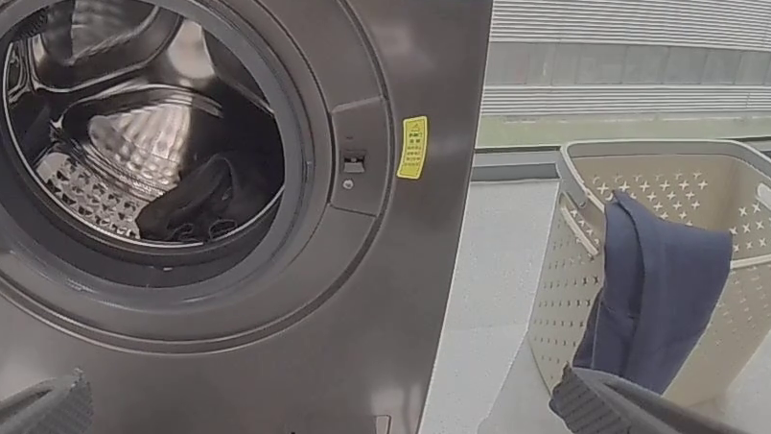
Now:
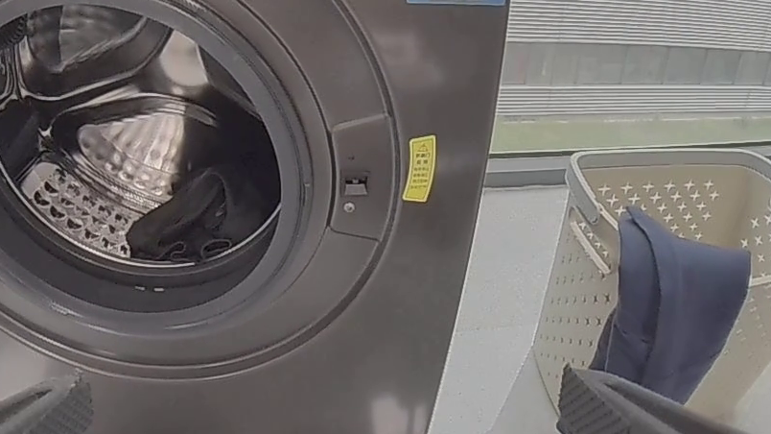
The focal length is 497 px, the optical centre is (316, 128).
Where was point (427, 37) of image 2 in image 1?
[418, 27]
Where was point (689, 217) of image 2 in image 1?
[678, 206]
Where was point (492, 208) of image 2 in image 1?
[486, 198]
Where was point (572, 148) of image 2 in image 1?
[566, 141]
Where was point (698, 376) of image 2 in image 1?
[684, 353]
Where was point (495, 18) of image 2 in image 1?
[480, 8]
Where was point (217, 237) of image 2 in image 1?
[222, 218]
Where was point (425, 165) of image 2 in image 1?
[417, 145]
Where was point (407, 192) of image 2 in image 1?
[400, 170]
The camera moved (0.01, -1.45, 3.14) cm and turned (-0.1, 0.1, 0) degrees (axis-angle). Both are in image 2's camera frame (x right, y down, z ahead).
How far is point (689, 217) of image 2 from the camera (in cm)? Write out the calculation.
Match in image 1: (678, 206)
Lens distortion: too large to triangulate
Depth ≈ 68.1 cm
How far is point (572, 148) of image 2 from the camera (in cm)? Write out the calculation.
Match in image 1: (566, 141)
Lens distortion: too large to triangulate
Depth ≈ 126.2 cm
